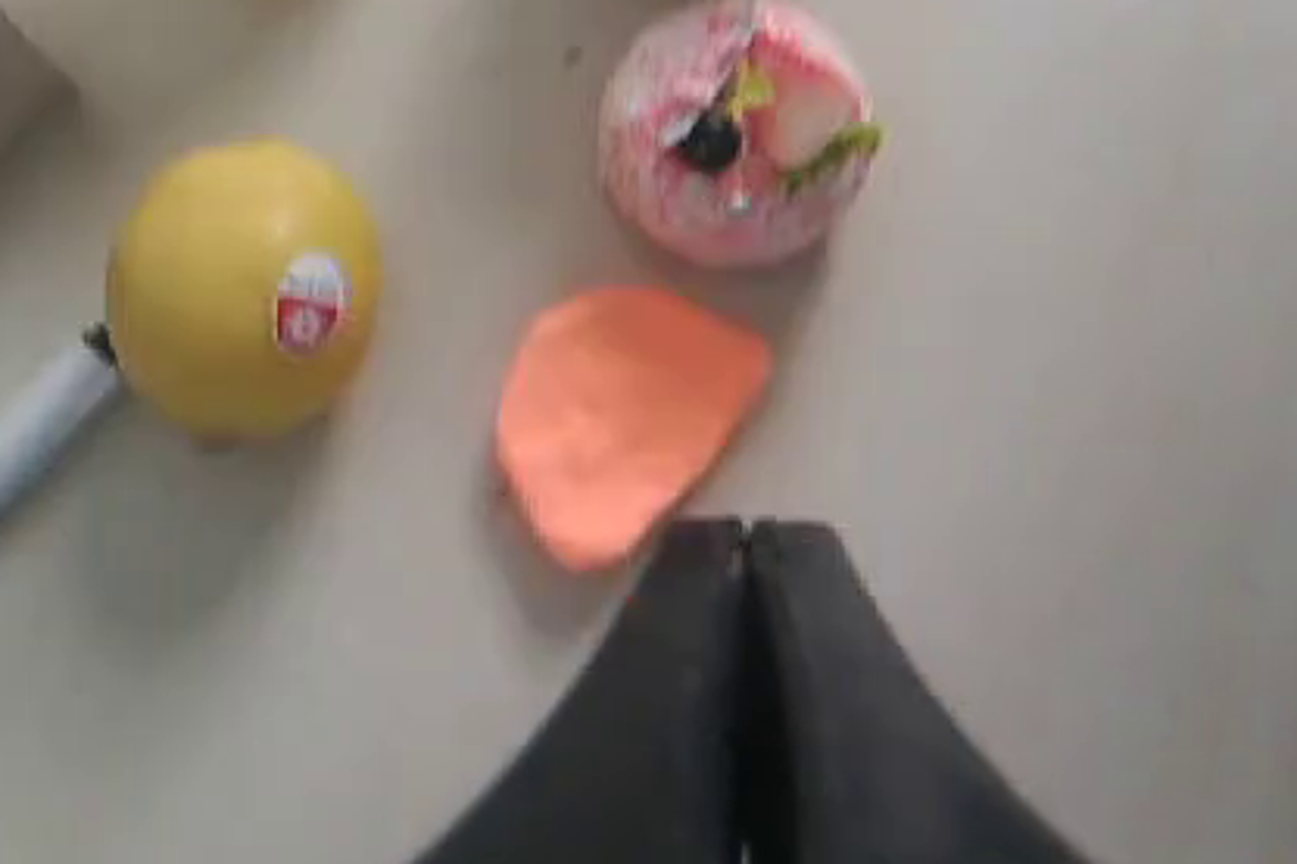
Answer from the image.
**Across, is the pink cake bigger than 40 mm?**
Yes

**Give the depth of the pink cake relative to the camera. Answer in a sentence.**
That's 362 mm.

